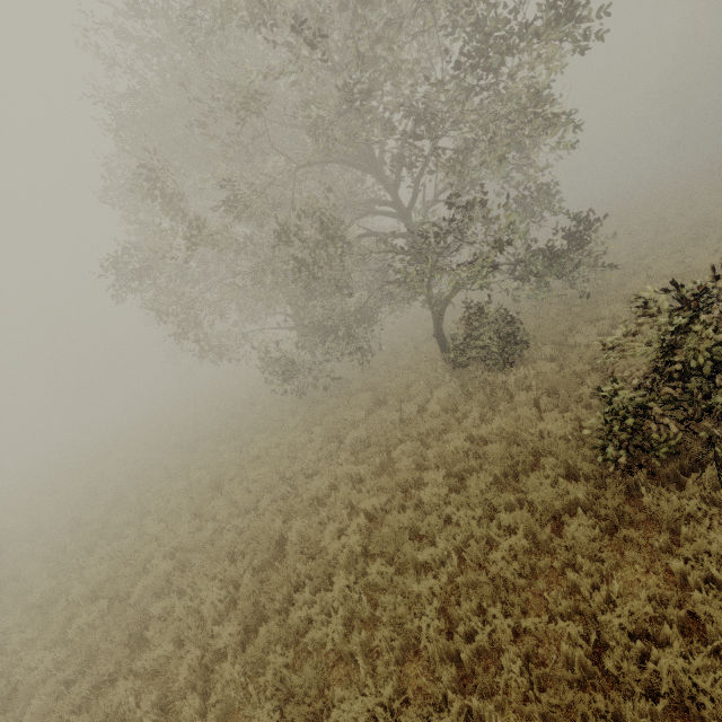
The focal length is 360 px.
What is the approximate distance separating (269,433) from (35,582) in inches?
333

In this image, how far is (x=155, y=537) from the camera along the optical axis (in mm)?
11164

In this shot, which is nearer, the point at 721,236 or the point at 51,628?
the point at 51,628

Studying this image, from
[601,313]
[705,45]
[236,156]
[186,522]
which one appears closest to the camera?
[186,522]

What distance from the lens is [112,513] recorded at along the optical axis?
1421 cm

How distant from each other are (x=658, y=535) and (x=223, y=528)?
9.58 meters

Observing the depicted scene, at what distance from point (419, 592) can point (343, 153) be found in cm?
1376

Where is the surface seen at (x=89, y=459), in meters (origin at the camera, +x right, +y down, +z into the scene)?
(-19.68, 7.16, 26.19)

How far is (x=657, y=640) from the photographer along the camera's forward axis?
158 inches

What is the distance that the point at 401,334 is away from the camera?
2319 cm

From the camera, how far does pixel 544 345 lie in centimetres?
1119

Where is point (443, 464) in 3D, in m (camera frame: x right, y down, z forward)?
(1.86, 2.31, 8.09)

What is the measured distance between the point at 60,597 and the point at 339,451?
8.30 m

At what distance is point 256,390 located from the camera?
23.5m

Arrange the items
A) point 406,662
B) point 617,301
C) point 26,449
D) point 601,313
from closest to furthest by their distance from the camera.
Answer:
1. point 406,662
2. point 601,313
3. point 617,301
4. point 26,449

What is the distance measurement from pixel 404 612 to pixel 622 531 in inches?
135

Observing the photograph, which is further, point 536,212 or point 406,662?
point 536,212

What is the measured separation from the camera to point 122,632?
23.8ft

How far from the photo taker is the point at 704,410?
4.66 m

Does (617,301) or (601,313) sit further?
(617,301)

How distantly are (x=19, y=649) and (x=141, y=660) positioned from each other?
14.3 feet
